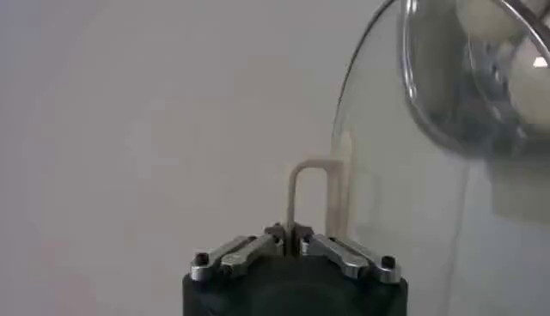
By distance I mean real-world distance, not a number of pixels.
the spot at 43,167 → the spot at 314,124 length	55 centimetres
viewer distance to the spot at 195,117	52 centimetres
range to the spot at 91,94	55 centimetres
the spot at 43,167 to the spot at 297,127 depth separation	8 centimetres
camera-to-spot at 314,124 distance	49 centimetres
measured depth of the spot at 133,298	58 centimetres
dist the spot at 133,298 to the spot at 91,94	42 centimetres
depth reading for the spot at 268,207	52 centimetres
